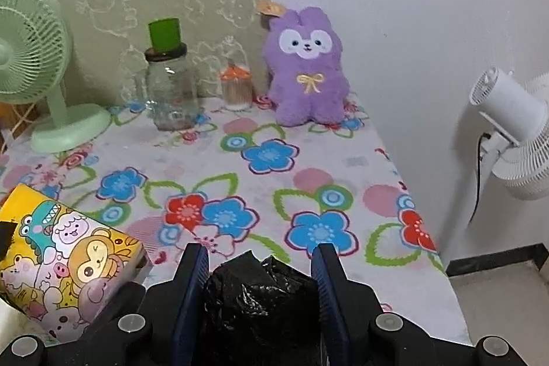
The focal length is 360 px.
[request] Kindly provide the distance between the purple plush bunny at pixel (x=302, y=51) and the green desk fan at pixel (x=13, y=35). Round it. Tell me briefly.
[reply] Approximately 47 centimetres.
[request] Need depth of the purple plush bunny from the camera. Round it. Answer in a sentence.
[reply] The purple plush bunny sits about 58 centimetres away.
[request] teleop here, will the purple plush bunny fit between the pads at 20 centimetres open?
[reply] yep
